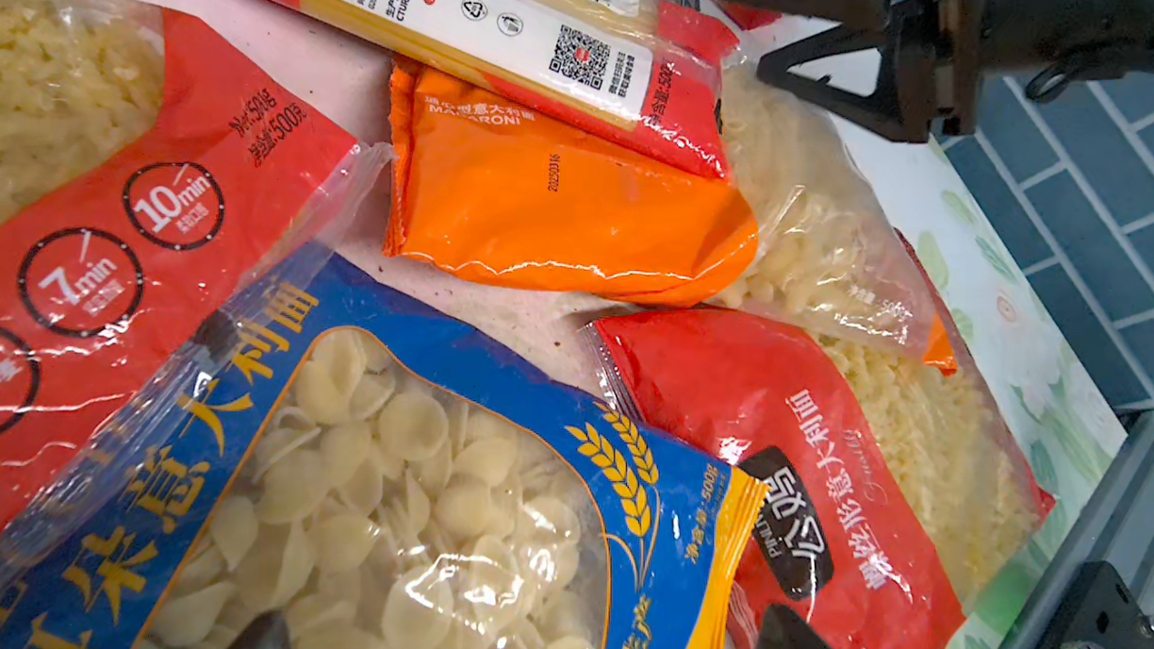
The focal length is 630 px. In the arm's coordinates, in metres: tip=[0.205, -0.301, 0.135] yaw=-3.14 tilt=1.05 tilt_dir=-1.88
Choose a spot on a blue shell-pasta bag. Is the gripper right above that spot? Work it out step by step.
Blue shell-pasta bag: pixel (421, 533)
Going straight down, the gripper lands at: (351, 644)
Gap right in the image ≈ 0.017 m
Gap up in the image ≈ 0.025 m
Image right, in the arm's axes = (cos(yaw), sin(yaw)) = (cos(-3.14), sin(-3.14)) = (-1.000, -0.002)
Image up, in the arm's axes = (-sin(yaw), cos(yaw)) = (0.002, -1.000)
Move = gap right × image right + gap up × image up = 0.017 × (-1.000, -0.002) + 0.025 × (0.002, -1.000) = (-0.017, -0.025) m
Target = tip + move = (0.205, -0.301) + (-0.017, -0.025) = (0.188, -0.326) m
Distance to move = √((-0.017)² + (-0.025)²) = 0.030 m
Lined up (within 0.02 m)? 0.030 ≥ 0.02, so no
